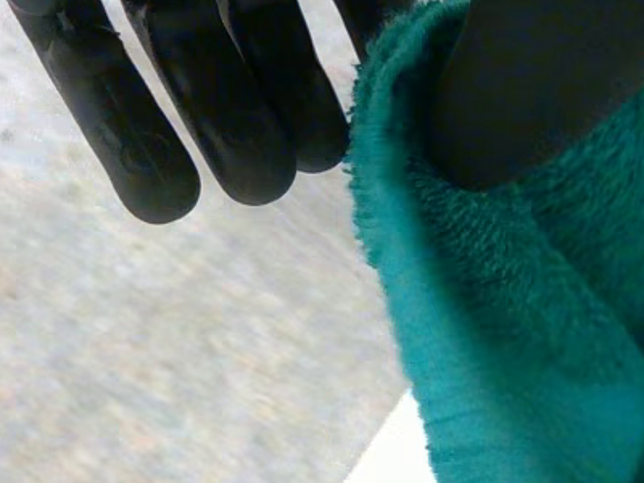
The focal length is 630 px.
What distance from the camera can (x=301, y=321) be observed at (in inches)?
26.29

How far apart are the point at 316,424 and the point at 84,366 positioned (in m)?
0.235

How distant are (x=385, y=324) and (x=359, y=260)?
0.245ft

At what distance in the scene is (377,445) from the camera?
0.665 meters

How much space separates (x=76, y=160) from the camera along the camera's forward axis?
0.638 m

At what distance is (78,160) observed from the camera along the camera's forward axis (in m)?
0.638

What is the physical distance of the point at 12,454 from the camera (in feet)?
1.918

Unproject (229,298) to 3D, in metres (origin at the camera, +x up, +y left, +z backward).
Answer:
(-0.058, 0.095, -0.653)

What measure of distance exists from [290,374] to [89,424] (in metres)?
0.198

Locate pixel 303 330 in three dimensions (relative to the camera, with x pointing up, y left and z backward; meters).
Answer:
(-0.093, 0.019, -0.666)

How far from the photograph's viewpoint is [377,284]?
0.695 m

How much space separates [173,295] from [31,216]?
6.22 inches

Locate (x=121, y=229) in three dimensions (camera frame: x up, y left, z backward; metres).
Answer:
(0.013, 0.202, -0.638)

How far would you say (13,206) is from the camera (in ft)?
2.024

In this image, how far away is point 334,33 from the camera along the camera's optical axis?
72.8 centimetres

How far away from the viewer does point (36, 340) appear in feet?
1.981

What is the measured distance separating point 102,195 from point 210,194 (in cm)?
10.8

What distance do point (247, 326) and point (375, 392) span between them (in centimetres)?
15.3
